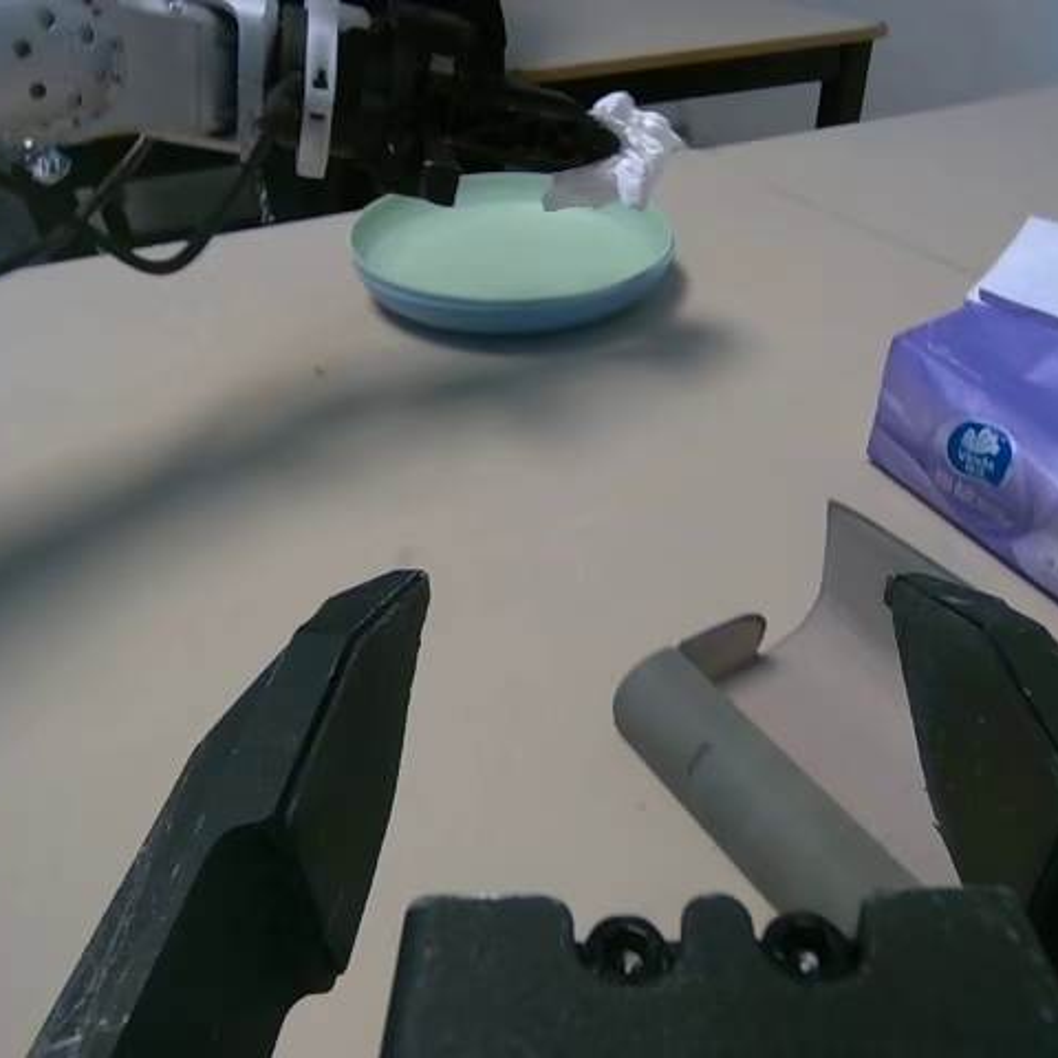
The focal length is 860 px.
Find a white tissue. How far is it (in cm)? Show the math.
Pixel: (627, 177)
Edge pixels: (590, 206), (648, 110)
Span in pixels = √((648 - 590)² + (206 - 110)²) = 112 px
True span ≈ 4.5 cm
Depth = focal length · true span / span in pixels = 860 · 4.5 / 112 = 34.6 cm
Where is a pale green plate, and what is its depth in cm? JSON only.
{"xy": [479, 265], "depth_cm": 51.0}
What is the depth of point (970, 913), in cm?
6.1
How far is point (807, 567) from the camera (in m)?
0.30
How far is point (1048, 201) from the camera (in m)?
0.62
